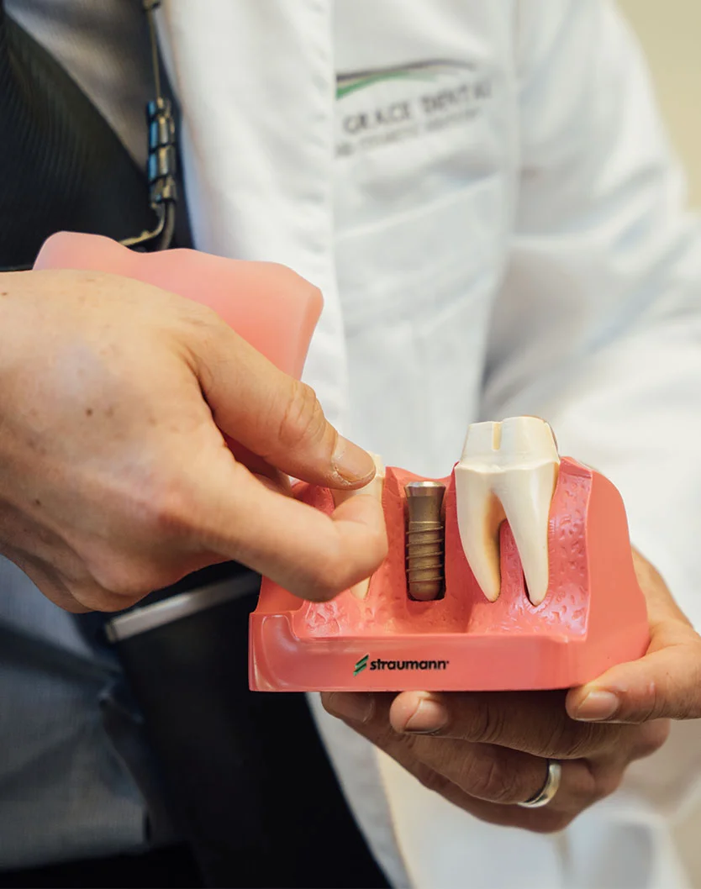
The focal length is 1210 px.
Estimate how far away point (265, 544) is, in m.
0.251
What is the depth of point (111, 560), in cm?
25.8
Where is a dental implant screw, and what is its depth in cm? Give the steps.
Location: (425, 539)
Edges: (424, 481), (425, 600)
Apparent size = √((425 − 424)² + (600 − 481)²) = 119 px
Physical size ≈ 3.0 cm
Distance from the camera = focal length × physical size ÷ apparent size = 1210 × 3.0 ÷ 119 = 30.5 cm
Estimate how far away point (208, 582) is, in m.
0.374
